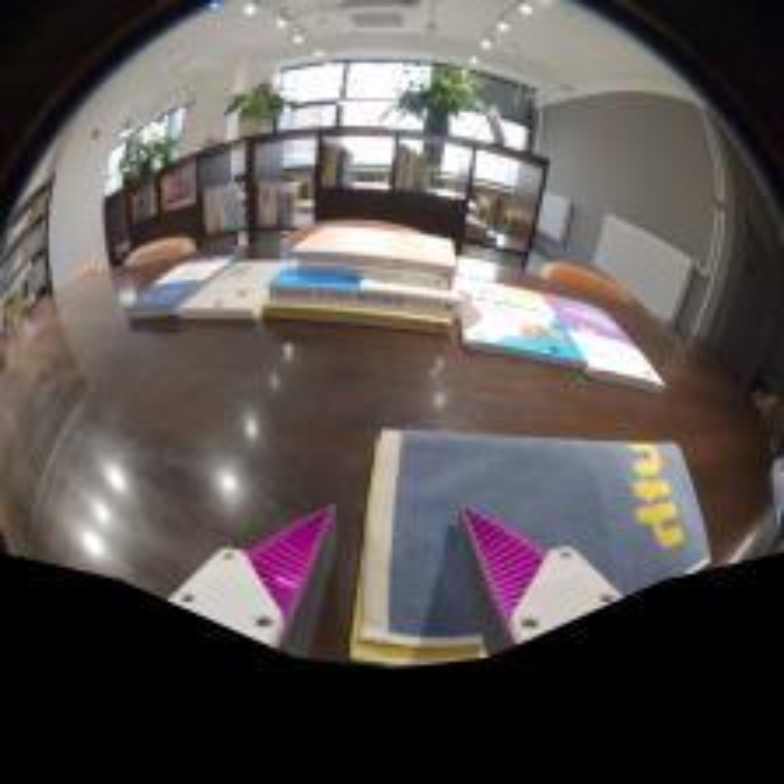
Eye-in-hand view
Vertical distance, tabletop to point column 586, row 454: 1.9 cm
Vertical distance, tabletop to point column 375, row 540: 1.7 cm
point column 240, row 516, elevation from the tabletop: 0.0 cm
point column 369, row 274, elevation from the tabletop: 5.5 cm
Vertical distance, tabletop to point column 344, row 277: 5.0 cm
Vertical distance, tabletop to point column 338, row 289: 4.3 cm
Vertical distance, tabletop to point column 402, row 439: 1.8 cm
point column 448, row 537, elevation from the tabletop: 1.8 cm
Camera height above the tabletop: 20.6 cm
